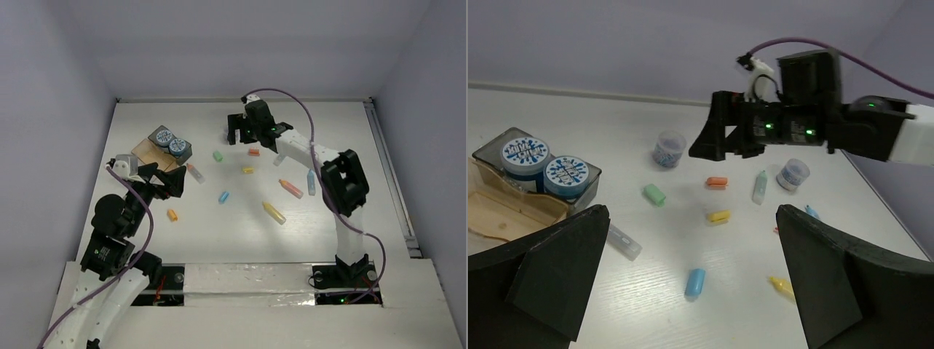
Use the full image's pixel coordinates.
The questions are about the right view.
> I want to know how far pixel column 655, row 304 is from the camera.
41.0 centimeters
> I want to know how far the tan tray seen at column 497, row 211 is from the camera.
41.7 centimeters
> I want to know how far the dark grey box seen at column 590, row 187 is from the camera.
43.9 centimeters
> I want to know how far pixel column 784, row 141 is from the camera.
39.3 centimeters
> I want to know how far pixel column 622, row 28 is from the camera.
60.3 centimeters
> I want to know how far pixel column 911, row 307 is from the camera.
5.6 centimeters
